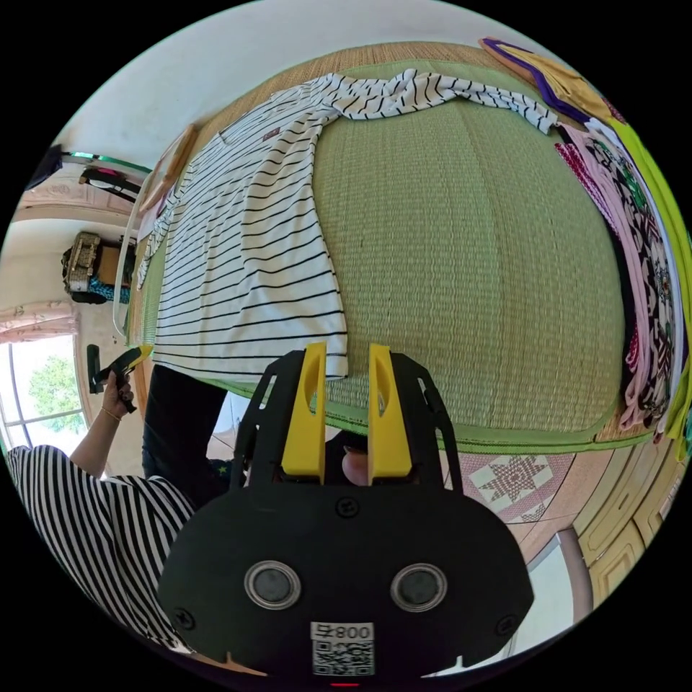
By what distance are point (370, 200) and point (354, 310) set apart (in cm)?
13.5

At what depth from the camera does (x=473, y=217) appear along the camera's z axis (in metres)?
0.157

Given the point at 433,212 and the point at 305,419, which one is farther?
the point at 433,212

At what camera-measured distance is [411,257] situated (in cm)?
18.6

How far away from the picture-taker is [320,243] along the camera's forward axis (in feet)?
0.701

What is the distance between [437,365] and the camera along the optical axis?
0.181 meters

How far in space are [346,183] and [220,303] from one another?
25.2 centimetres

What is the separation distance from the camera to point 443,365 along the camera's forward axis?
17.9 cm

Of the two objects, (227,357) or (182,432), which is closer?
(227,357)

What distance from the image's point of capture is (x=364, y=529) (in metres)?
0.039

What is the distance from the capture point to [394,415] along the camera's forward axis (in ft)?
0.249

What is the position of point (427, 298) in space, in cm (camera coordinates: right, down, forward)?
(7.7, -5.2, 18.3)

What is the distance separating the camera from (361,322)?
0.208 m

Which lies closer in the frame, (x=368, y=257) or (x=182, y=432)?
(x=368, y=257)

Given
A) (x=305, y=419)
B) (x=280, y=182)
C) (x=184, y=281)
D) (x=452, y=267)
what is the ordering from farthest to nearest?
1. (x=184, y=281)
2. (x=280, y=182)
3. (x=452, y=267)
4. (x=305, y=419)

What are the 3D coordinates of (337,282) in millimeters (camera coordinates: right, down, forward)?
(-12, -77, 216)

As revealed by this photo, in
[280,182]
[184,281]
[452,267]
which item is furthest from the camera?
[184,281]

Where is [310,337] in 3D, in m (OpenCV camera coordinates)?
(-0.042, -0.017, 0.219)

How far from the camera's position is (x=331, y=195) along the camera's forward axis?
0.215 metres

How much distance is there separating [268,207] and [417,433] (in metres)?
0.339

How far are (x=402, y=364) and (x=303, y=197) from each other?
26.3cm

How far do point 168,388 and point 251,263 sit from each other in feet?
1.437

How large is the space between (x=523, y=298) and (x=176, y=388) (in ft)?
2.289
